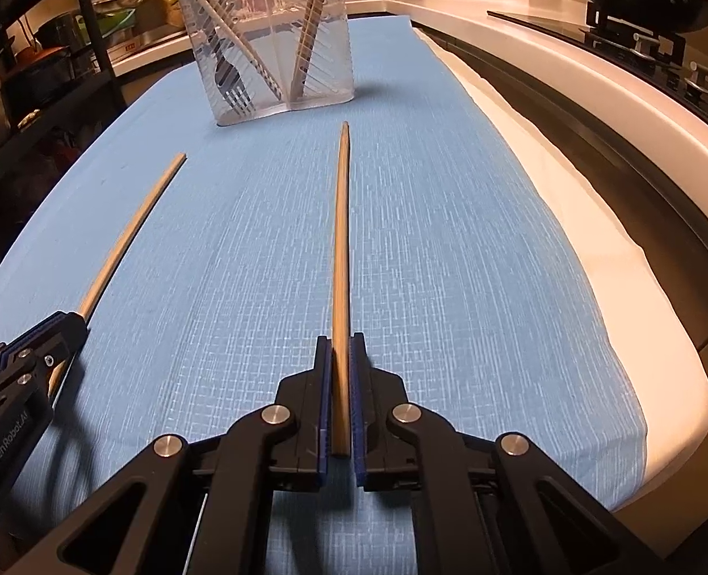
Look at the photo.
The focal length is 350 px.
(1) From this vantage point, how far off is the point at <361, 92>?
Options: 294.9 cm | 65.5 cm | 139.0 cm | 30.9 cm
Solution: 30.9 cm
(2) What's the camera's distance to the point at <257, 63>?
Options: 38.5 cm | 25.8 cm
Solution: 25.8 cm
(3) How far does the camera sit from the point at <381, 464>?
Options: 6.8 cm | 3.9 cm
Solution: 6.8 cm
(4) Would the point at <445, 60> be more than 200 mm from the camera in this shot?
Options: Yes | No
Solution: Yes
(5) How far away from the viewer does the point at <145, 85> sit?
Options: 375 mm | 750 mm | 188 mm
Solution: 750 mm
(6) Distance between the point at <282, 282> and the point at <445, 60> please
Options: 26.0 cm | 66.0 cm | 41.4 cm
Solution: 41.4 cm
